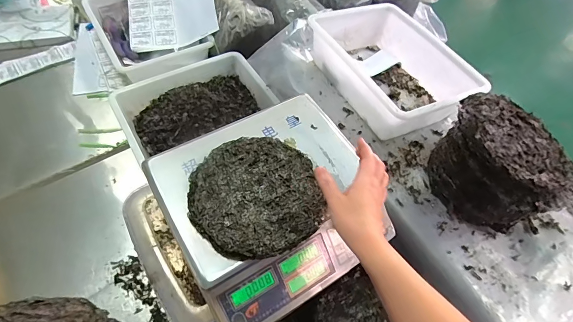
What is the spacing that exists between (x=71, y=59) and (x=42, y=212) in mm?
532

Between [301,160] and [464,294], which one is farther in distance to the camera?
[464,294]

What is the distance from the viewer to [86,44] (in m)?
1.054

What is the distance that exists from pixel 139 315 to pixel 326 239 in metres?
0.417

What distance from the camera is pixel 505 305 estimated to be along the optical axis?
574 mm

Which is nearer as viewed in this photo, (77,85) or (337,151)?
(337,151)

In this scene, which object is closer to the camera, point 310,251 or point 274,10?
point 310,251

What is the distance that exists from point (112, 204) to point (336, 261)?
54.2 cm

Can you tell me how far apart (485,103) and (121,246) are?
785mm

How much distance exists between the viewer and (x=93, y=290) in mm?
664

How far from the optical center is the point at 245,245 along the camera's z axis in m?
0.452

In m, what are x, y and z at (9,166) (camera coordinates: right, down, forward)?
(-0.722, 0.013, 0.863)

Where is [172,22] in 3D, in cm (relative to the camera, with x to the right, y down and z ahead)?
(-35.8, -43.5, 103.8)

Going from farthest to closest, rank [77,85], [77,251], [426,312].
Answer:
[77,85] > [77,251] > [426,312]

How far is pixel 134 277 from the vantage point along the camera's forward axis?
27.25 inches

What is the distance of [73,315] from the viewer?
328 millimetres

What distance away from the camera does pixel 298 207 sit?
0.495 meters

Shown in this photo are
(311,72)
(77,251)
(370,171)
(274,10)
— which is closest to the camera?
(370,171)

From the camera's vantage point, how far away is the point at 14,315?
0.297 meters

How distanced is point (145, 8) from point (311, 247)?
950 mm

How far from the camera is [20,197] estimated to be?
76.6cm

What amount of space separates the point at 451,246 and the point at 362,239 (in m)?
0.322

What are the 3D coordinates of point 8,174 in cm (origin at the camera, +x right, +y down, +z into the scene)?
(-70.4, 3.4, 83.9)
